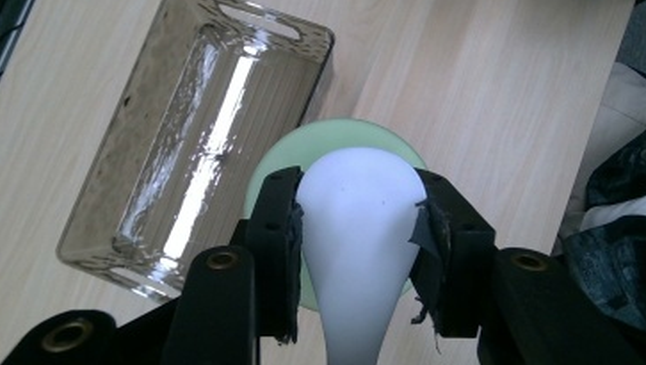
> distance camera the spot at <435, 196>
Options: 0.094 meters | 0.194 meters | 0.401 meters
0.094 meters
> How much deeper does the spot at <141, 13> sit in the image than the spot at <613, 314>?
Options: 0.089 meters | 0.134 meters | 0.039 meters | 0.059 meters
0.059 meters
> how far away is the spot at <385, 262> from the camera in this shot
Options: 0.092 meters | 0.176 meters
0.092 meters
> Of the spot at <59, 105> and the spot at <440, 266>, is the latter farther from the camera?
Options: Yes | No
No
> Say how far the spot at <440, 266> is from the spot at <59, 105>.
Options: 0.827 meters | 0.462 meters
0.462 meters
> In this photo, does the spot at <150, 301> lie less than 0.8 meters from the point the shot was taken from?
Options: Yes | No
Yes
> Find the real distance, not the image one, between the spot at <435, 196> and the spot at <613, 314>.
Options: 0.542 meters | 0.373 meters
0.373 meters
